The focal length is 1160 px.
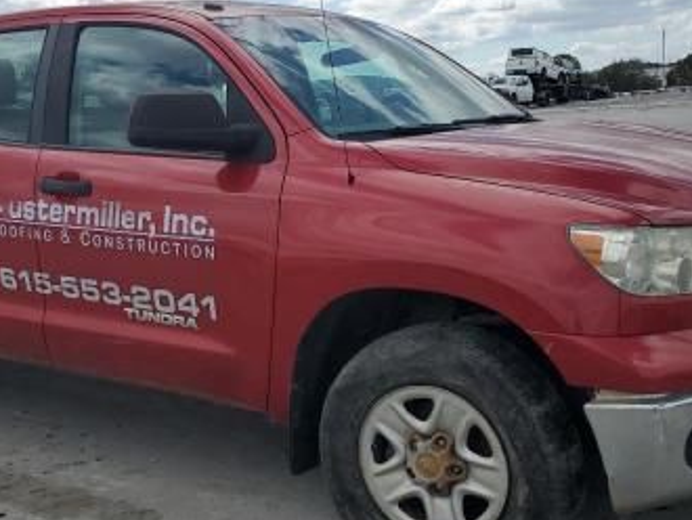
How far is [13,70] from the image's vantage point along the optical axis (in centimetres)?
480

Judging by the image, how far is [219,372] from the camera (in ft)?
13.5

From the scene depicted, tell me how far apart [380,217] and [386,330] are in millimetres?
554

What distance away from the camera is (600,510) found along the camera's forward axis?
4.14 meters

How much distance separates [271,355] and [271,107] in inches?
33.5

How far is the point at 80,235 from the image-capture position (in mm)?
4358

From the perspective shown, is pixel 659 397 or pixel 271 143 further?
pixel 271 143

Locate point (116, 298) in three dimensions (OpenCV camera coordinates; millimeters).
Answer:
(-860, 145, 4311)

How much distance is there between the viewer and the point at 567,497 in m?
3.50

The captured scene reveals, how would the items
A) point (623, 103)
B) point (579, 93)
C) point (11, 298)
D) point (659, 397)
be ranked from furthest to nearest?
point (579, 93) > point (623, 103) > point (11, 298) > point (659, 397)

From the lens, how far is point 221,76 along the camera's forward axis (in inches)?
165

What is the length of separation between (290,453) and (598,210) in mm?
1367

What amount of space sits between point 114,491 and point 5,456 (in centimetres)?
73

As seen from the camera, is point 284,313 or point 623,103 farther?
point 623,103

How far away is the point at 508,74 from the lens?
161 feet

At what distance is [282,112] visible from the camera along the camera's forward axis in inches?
157

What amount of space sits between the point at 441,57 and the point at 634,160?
1807mm

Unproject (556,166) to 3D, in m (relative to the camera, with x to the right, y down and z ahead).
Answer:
(0.63, -0.28, 3.56)

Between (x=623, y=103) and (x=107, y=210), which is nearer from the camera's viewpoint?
(x=107, y=210)

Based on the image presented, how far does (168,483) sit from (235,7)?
1920 millimetres

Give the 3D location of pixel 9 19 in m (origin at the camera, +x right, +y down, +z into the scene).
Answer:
(-1.44, -1.02, 4.92)

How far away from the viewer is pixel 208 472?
462 centimetres

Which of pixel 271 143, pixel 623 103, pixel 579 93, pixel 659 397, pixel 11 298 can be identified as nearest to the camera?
pixel 659 397
